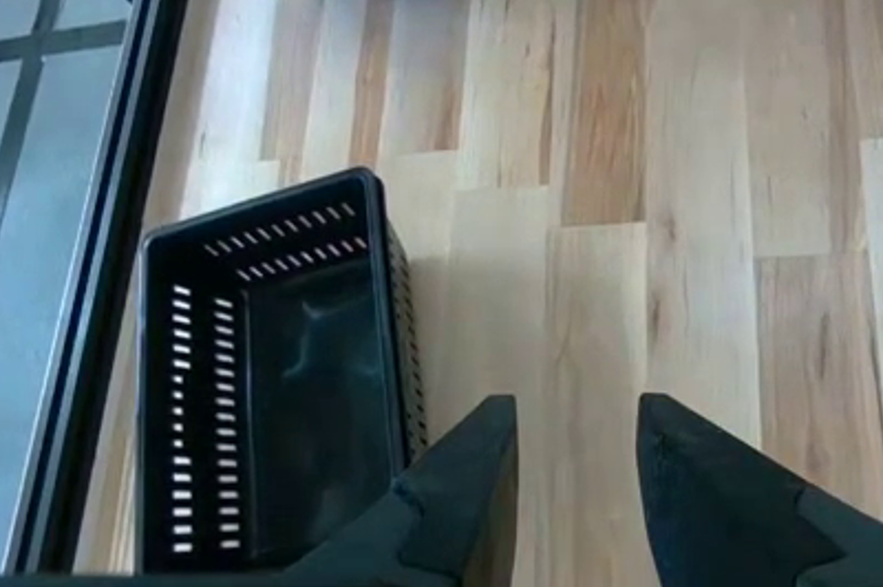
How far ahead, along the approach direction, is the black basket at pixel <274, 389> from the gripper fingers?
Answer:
0.195 m along the approach axis.
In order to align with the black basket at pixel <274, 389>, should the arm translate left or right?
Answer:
From what I can see, left.
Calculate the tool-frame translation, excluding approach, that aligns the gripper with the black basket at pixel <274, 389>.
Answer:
Go 0.122 m to the left and 0.090 m down.
